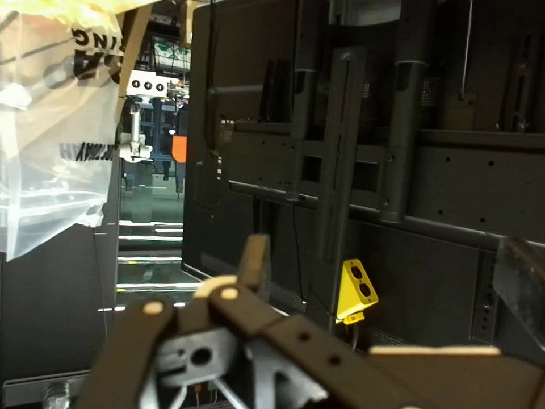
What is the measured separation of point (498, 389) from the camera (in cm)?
7.9

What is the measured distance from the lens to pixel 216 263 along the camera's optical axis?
1.27 m

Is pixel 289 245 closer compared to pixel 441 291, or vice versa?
pixel 441 291

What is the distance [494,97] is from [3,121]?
67.4 cm

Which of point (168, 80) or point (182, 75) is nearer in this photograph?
point (168, 80)

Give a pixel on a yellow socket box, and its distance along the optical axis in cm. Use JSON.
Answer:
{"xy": [356, 290], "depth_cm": 79.5}

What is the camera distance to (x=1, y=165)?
0.47 m

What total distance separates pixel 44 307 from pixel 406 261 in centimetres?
532.8

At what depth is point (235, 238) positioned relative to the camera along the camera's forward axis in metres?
1.18

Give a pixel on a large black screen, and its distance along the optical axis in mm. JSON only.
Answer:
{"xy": [453, 272], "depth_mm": 692}

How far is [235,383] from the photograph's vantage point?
0.11m

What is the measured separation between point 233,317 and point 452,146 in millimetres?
659

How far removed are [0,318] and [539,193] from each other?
18.890ft

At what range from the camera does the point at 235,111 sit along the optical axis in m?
1.18

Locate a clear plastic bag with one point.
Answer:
(28, 130)

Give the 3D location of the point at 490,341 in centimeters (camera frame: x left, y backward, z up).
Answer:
(-35.3, -64.7, -22.1)

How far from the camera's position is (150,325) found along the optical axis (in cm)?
10.1

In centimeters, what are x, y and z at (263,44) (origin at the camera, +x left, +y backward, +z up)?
(2.3, -107.5, 41.0)

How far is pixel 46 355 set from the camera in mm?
5142

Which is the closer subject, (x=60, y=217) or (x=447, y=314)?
(x=60, y=217)
